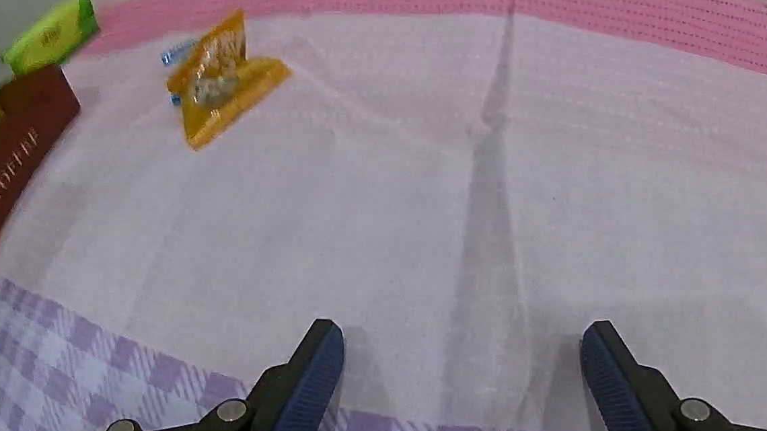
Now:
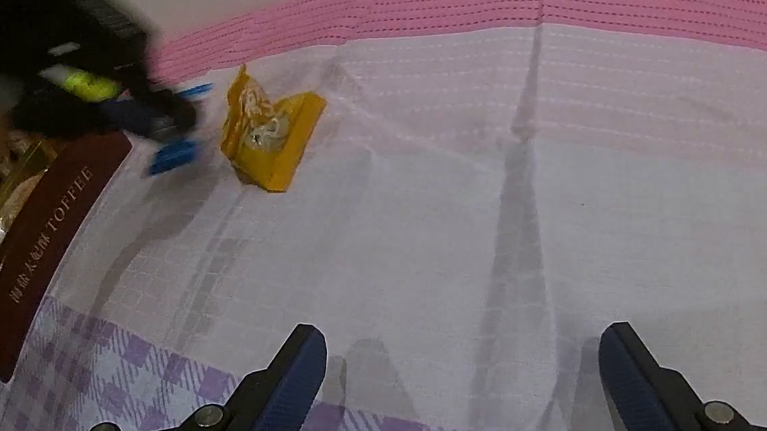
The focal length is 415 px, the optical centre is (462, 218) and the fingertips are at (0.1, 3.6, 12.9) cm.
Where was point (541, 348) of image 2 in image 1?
[514, 342]
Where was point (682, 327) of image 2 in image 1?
[650, 325]
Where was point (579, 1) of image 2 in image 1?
out of view
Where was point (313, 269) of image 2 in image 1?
[273, 253]
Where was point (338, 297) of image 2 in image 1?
[300, 283]
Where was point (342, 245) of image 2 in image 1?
[305, 228]
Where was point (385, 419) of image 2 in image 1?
[352, 413]
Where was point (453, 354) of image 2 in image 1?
[422, 345]
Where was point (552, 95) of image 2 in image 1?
[523, 86]
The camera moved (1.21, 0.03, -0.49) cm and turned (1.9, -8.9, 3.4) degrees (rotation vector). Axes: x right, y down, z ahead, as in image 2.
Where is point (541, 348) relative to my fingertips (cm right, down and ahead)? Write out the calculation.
In image 1: (514, 342)
Lens distortion: small
Corrected for the turn = (514, 342) rotated by (-1.9, 8.9, -3.4) degrees = (590, 356)
Parallax in x = 590 − 541 = 49 px
Pixels from centre = 590 − 462 = 128 px
Depth = (focal length × move right − pixels from centre × move ahead) ÷ parallax = (415 × 1.21 − 128 × (-0.49)) ÷ 49 = (502.15 − (-62.72)) ÷ 49 = 564.87 ÷ 49 = 11.5 cm
Right of the camera ≈ 2.3 cm
Down from the camera ≈ 3.8 cm
From the fingertips = (right, down, depth) − fingertips = (2.3, 3.8, 11.5) − (0.1, 3.6, 12.9) = (2.2, 0.2, -1.4) cm
Is that point where the fingertips would close? maybe
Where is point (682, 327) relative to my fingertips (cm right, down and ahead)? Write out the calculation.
In image 1: (650, 325)
Lens distortion: too large to triangulate
Estimated depth ≈ 11.5 cm
Right of the camera ≈ 7.0 cm
Down from the camera ≈ 3.5 cm
From the fingertips = (right, down, depth) − fingertips = (7.0, 3.5, 11.5) − (0.1, 3.6, 12.9) = (6.9, -0.1, -1.4) cm
Is that point where the fingertips would close? no
